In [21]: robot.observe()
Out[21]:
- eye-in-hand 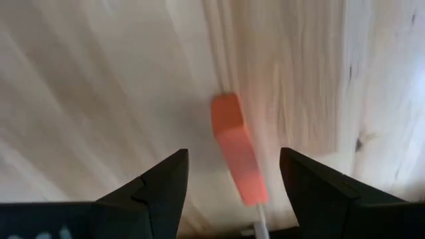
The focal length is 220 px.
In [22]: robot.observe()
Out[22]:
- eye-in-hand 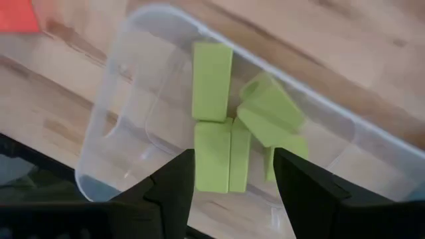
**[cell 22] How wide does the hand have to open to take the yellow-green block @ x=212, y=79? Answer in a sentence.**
The yellow-green block @ x=212, y=79 measures 0.029 m across.

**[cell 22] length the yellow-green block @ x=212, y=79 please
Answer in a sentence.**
In real life, the yellow-green block @ x=212, y=79 is about 0.060 m long.

